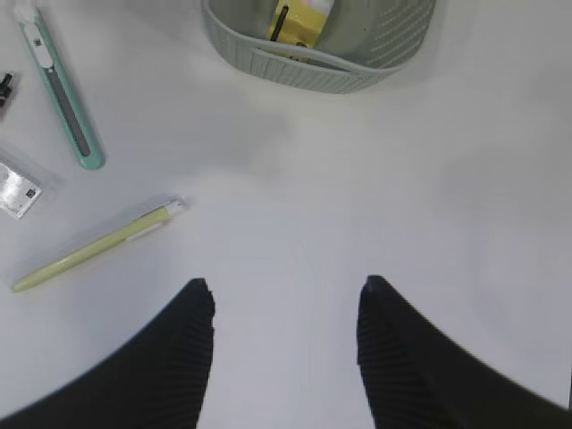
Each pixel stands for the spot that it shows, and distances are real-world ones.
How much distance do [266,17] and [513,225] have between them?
0.895 feet

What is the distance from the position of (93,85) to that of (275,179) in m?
0.15

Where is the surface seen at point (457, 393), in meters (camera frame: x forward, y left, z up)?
(0.067, -0.026, -0.030)

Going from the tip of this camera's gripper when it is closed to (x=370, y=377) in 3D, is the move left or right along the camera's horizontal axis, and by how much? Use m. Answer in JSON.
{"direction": "right", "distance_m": 0.021}

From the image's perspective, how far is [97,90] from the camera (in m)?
0.33

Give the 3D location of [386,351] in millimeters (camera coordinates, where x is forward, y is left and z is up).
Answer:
(93, -21, -32)

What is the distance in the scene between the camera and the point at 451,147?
1.237 ft

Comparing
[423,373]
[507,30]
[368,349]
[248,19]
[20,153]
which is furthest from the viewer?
[507,30]

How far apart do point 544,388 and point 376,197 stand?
21.7 cm

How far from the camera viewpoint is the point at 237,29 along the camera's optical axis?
353 mm

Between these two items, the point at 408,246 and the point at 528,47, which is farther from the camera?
the point at 528,47

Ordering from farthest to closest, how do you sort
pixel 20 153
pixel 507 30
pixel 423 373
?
pixel 507 30, pixel 20 153, pixel 423 373

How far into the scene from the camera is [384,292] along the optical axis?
105 mm

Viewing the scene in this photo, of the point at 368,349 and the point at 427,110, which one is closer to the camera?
the point at 368,349

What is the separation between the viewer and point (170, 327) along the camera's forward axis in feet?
0.29

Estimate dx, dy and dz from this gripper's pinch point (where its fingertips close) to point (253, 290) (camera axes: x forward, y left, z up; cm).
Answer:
(21.9, 2.6, -4.7)

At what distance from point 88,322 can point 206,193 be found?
0.12 meters

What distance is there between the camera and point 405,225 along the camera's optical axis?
1.197 feet

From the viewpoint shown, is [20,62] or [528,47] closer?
[20,62]

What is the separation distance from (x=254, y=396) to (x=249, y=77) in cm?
24.8

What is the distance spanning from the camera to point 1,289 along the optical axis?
31.1 centimetres

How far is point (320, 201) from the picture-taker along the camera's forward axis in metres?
0.35

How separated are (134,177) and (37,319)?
121 millimetres

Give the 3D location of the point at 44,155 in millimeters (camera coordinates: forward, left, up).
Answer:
(322, 178, 32)

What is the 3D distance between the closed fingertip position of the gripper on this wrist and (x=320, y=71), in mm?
194

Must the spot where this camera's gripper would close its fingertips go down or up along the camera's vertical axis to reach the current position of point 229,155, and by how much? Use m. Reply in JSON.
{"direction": "up", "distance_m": 0.060}

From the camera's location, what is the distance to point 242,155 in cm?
34.7
